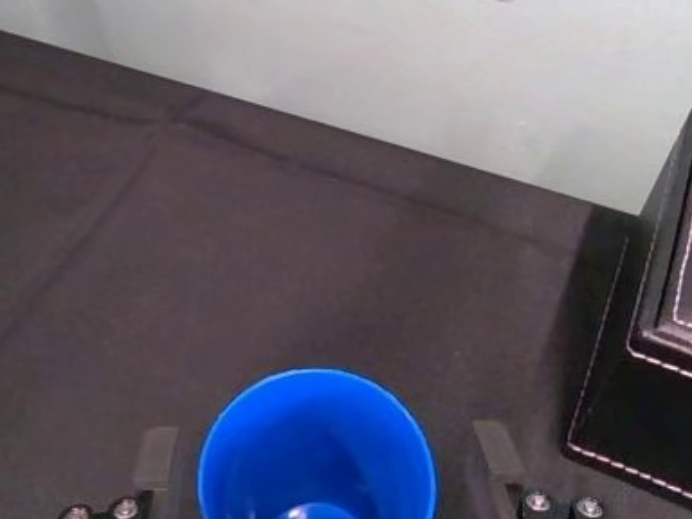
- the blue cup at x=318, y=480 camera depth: 24 cm
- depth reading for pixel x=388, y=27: 68 cm
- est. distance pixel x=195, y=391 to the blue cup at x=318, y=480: 11 cm
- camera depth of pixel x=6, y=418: 31 cm
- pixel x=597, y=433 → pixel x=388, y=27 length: 49 cm
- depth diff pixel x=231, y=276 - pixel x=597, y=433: 8 cm
